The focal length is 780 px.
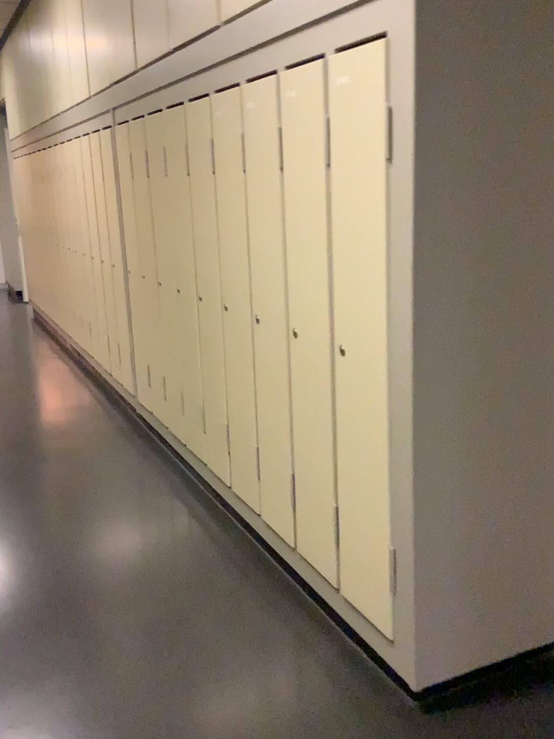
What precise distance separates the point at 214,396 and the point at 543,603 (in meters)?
1.59

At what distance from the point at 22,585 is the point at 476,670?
164 centimetres

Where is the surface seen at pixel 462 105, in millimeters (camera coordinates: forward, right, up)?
(1817, 436, 623)

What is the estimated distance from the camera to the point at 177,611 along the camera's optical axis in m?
2.71

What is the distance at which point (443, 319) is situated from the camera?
1.92 meters

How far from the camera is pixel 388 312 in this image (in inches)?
78.3

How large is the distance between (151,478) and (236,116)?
1.94 meters

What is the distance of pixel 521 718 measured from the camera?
2.11 meters

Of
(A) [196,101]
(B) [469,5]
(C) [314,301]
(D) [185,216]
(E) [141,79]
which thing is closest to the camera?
(B) [469,5]

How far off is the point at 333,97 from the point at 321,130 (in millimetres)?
107

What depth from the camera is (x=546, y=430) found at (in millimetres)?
2126

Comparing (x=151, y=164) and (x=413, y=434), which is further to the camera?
(x=151, y=164)

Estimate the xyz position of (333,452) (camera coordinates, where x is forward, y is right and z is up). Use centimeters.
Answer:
(234, 17, -25)

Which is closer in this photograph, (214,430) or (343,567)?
(343,567)

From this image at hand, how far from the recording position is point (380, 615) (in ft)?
7.39

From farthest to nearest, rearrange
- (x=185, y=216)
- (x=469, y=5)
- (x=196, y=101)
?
(x=185, y=216) → (x=196, y=101) → (x=469, y=5)

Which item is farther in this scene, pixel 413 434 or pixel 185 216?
pixel 185 216

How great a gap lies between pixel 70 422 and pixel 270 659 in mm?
2800

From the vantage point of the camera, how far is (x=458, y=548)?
2087 mm

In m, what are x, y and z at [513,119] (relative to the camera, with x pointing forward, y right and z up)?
(1.90, 0.58, 0.62)

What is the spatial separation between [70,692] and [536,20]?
220 cm

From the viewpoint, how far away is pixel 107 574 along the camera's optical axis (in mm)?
2979

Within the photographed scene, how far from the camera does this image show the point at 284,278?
2.52 meters
